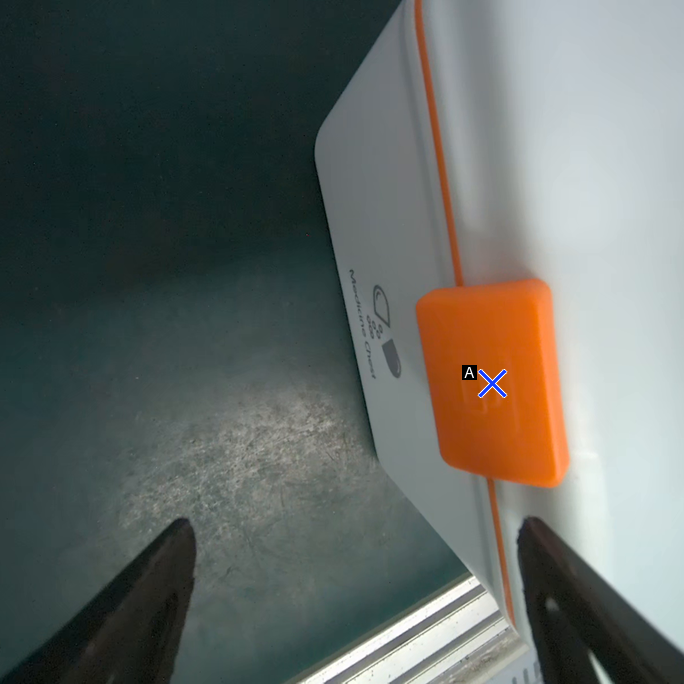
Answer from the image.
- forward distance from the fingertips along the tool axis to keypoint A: 20 millimetres
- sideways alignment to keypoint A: right 35 millimetres
